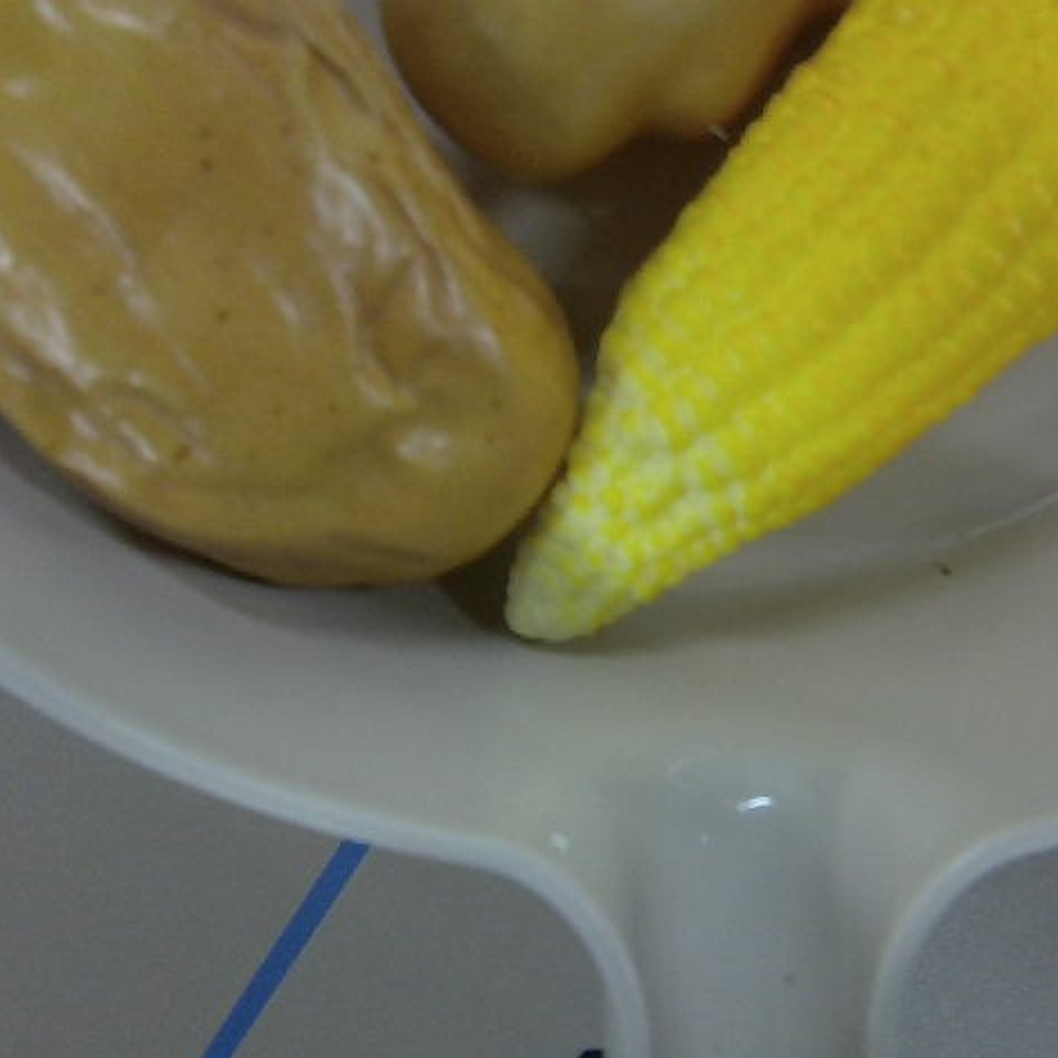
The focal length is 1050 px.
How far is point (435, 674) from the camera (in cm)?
12.9
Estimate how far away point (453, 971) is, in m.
0.410
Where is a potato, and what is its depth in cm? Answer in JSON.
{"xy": [212, 271], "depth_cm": 11.5}
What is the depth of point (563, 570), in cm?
13.9
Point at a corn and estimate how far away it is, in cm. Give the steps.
Position in the image: (964, 167)
Endpoints: (757, 123), (996, 374)
Span in the image = √((996 - 757)² + (374 - 123)²) = 347 px
Actual span ≈ 4.4 cm
Depth = focal length · actual span / span in the image = 1050 · 4.4 / 347 = 13.3 cm
